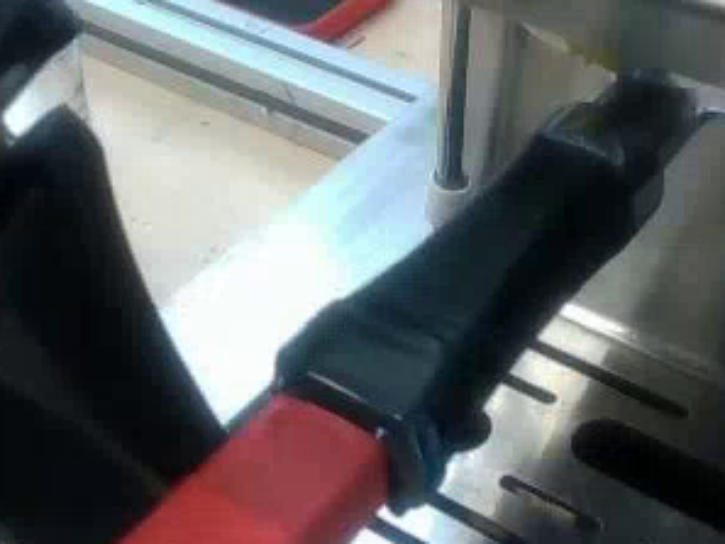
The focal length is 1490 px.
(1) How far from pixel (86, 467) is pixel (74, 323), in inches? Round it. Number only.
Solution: 1
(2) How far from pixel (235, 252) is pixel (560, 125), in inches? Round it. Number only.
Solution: 8
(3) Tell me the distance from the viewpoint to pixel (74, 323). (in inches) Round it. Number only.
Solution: 8
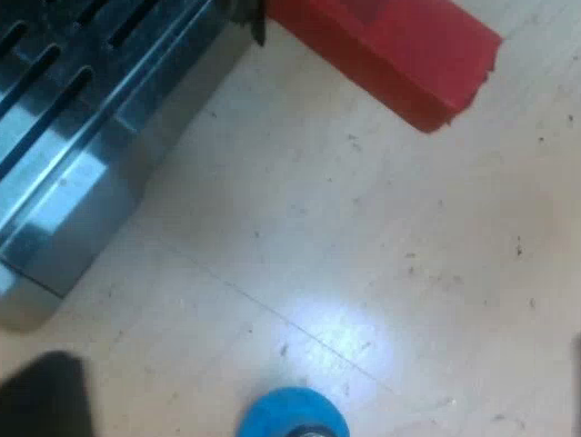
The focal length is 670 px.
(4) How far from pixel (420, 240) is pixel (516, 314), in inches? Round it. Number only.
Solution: 2
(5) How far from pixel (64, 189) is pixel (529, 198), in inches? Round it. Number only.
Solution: 9
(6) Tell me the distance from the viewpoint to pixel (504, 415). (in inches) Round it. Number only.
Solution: 12
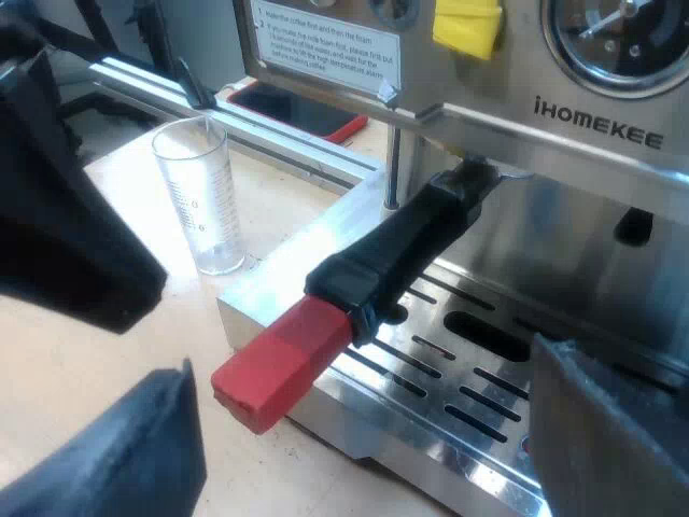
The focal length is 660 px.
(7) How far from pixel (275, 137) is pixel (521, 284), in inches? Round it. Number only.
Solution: 12
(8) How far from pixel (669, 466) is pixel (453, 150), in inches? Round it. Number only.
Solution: 7
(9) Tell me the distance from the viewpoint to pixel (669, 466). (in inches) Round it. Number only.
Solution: 3
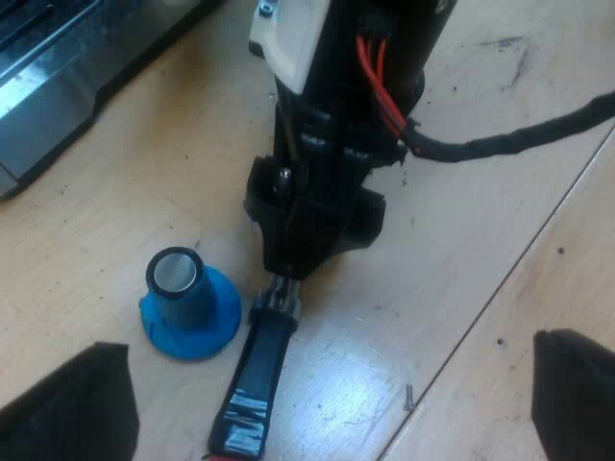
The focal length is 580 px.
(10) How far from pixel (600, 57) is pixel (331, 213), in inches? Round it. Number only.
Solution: 11
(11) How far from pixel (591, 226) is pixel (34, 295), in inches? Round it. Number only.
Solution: 13
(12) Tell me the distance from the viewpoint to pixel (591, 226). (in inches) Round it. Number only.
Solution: 14
